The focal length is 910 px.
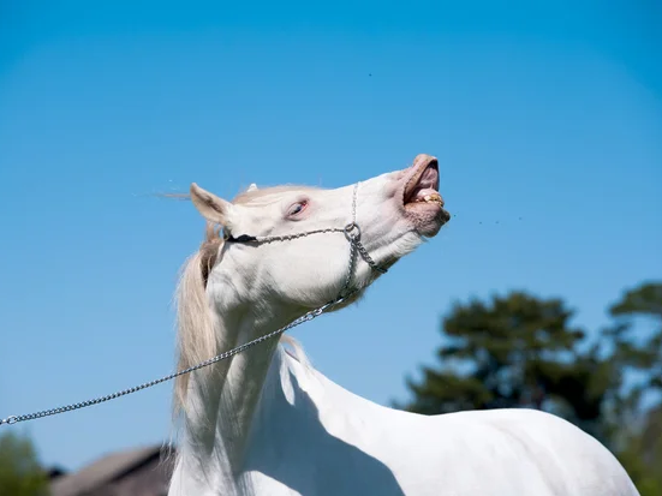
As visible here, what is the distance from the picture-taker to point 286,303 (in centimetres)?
428

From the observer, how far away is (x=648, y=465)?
77.5 ft

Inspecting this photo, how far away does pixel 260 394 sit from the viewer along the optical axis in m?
4.38

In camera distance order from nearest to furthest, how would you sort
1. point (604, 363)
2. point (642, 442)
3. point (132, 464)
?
1. point (132, 464)
2. point (642, 442)
3. point (604, 363)

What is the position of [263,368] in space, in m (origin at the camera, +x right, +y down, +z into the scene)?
(-0.32, 0.58, 4.36)

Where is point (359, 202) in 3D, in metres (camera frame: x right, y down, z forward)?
(0.13, -0.21, 4.23)

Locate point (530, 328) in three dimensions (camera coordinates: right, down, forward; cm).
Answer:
(748, 302, 3395)

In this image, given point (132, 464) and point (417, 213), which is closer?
point (417, 213)

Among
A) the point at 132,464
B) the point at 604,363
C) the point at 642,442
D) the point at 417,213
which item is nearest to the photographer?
the point at 417,213

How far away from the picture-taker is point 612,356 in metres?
35.9

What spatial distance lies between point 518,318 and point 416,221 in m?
31.3

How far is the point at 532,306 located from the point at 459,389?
6258 mm

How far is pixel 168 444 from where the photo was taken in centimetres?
465

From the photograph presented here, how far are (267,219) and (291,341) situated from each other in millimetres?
954

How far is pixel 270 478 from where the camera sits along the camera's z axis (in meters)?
4.32

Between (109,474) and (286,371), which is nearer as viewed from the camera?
(286,371)

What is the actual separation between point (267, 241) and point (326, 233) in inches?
11.5

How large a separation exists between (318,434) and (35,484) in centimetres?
2357

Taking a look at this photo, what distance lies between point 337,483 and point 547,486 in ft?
5.49

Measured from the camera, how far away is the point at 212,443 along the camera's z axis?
172 inches

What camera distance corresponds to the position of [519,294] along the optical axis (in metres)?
35.3

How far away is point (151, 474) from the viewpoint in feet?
75.9

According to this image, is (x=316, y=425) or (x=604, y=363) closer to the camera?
(x=316, y=425)
